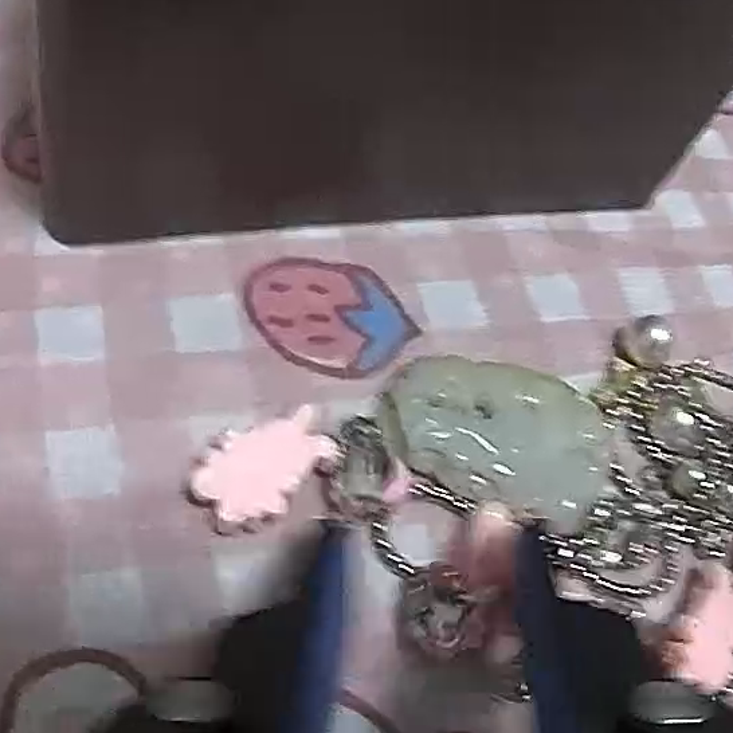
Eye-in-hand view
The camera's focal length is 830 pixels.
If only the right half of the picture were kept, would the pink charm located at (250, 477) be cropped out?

yes

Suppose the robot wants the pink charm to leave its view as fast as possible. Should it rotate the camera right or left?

right

